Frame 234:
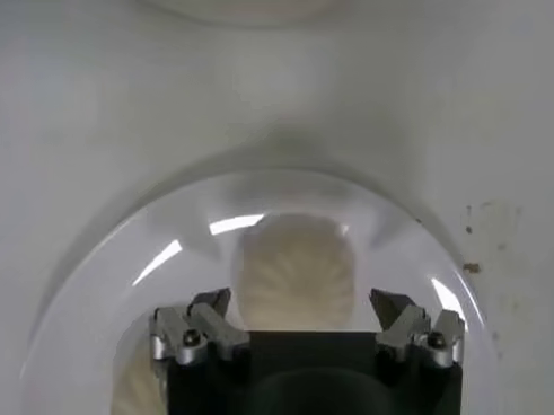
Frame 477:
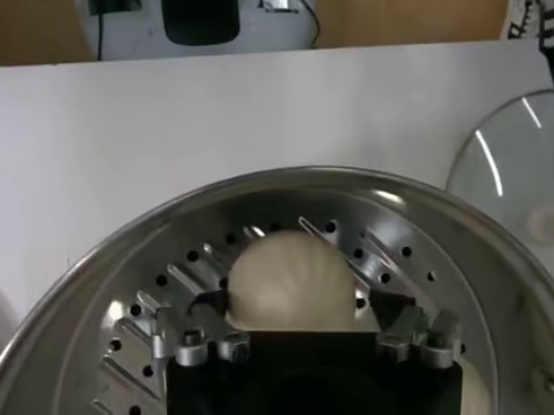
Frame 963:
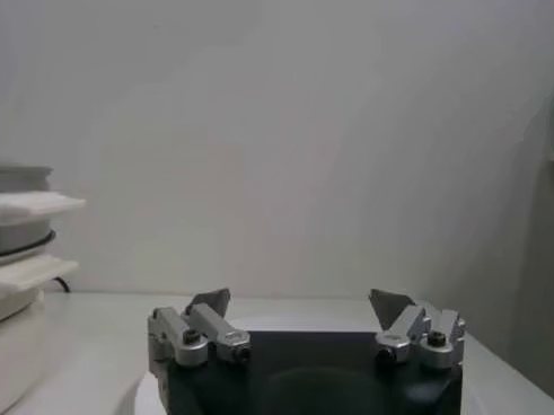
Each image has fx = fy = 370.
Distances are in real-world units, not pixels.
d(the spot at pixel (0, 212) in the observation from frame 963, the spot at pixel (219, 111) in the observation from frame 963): 15.6 inches.
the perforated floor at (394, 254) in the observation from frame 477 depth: 9.6 inches.
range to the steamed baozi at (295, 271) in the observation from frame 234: 9.8 inches.
